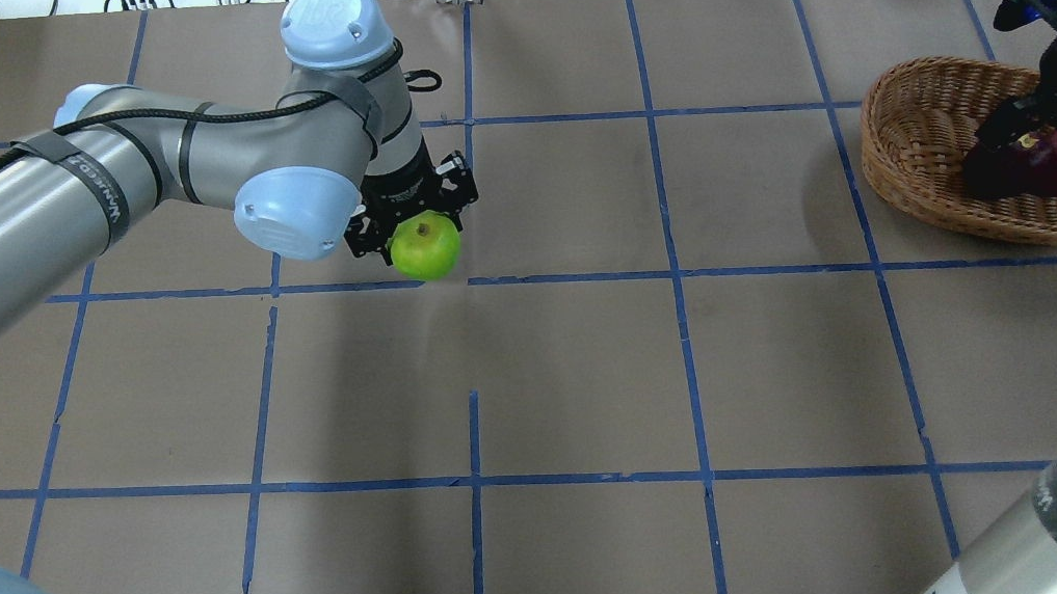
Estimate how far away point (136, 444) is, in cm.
82.6
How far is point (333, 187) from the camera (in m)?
0.489
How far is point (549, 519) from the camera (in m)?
0.765
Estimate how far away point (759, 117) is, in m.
0.954
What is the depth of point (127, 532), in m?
0.780
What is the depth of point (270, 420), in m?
0.828
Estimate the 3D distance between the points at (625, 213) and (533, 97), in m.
0.215
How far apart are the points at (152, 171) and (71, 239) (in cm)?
8.5
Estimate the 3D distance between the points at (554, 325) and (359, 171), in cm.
40.7
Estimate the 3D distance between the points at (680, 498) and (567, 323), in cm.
22.9
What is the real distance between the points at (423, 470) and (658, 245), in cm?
39.4
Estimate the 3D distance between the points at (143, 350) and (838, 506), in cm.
79.5
